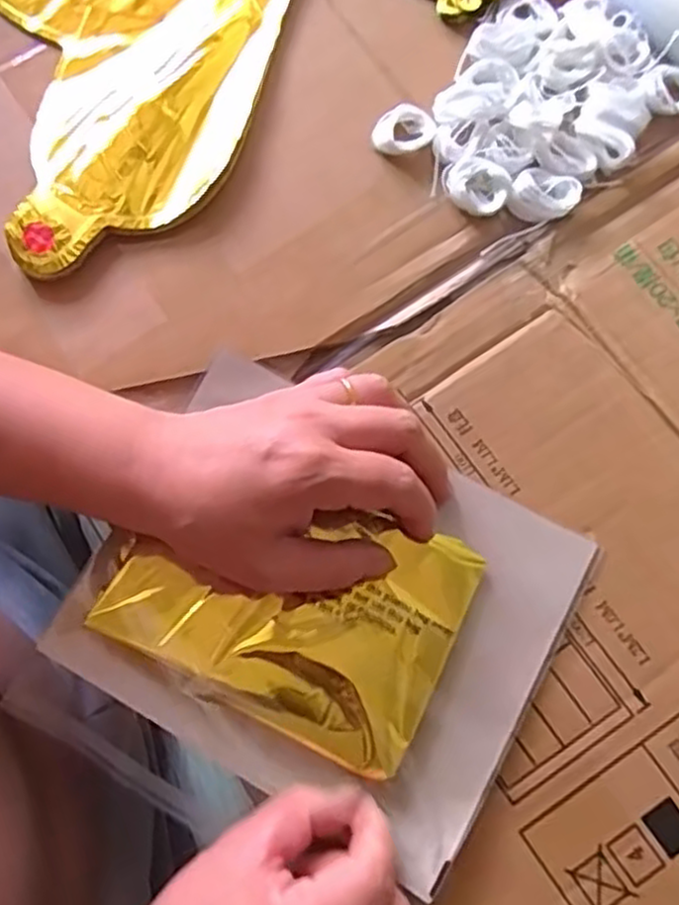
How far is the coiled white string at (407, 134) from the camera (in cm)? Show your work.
Edges: (371, 131), (436, 131)
True size ≈ 3.3 cm
Size in the image = 436 - 371 = 65 px
Focal length ≈ 740 px
Distance from the camera = focal length · true size / size in the image = 740 · 3.3 / 65 = 37.6 cm
